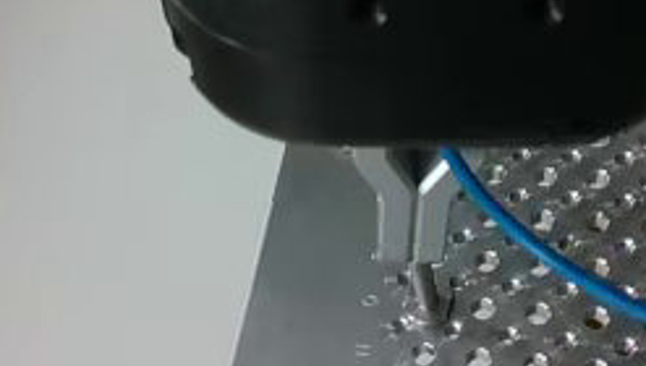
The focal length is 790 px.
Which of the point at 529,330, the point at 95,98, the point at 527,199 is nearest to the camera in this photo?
the point at 529,330

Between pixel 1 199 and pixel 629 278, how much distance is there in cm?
27.5

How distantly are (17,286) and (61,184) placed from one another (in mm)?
52

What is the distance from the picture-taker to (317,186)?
33.8 centimetres

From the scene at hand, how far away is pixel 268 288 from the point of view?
316mm

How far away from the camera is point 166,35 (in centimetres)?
41.0

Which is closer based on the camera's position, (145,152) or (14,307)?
(14,307)

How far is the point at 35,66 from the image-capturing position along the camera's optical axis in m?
0.417

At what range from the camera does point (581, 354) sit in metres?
0.275

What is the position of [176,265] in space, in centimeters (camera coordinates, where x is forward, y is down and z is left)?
(33.3, 3.4, 6.1)

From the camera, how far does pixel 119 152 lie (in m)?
0.374

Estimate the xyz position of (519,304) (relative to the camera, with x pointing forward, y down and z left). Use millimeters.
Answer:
(290, 45, -72)

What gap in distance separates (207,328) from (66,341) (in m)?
0.059

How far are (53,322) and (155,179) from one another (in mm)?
75

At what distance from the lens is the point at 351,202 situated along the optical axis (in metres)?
0.330

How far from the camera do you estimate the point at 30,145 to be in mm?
388

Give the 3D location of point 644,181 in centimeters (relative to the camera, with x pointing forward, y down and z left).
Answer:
(30.6, -0.1, -12.6)

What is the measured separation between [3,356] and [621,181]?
257 millimetres

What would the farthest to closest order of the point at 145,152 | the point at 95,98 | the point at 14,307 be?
1. the point at 95,98
2. the point at 145,152
3. the point at 14,307

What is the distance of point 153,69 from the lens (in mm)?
399

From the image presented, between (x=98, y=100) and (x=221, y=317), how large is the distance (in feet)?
0.464

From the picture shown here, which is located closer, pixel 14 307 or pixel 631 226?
pixel 631 226
